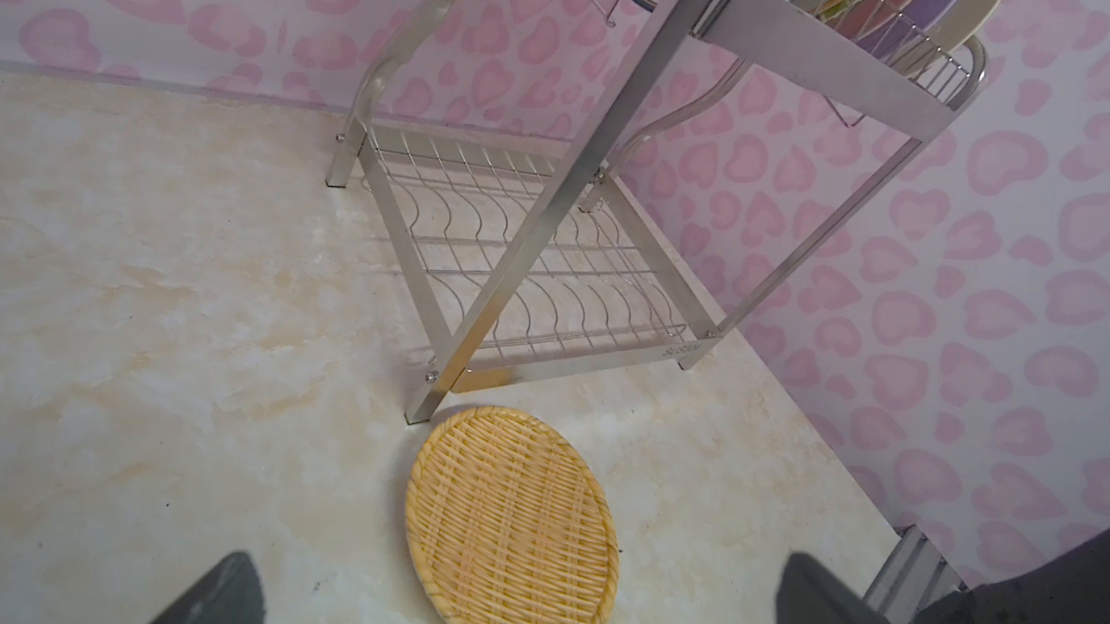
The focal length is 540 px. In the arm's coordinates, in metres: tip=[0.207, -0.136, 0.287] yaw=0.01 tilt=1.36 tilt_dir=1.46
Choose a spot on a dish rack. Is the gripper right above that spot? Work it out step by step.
Dish rack: at (823, 62)
Where the gripper would land: below the picture
Error right in the picture ≈ 0.169 m
Error up in the picture ≈ 0.276 m
Picture right, in the arm's axes = (cos(yaw), sin(yaw)) = (cos(0.01), sin(0.01)) = (1.000, 0.010)
Picture up, in the arm's axes = (-sin(yaw), cos(yaw)) = (-0.010, 1.000)
Move = error right * picture right + error up * picture up = 0.169 * (1.000, 0.010) + 0.276 * (-0.010, 1.000) = (0.166, 0.278) m
Target = tip + move = (0.207, -0.136) + (0.166, 0.278) = (0.373, 0.142) m
Distance to move = sqrt(0.166^2 + 0.278^2) = 0.324 m
Lined up (within 0.02 m)? 0.324 >= 0.02, so no
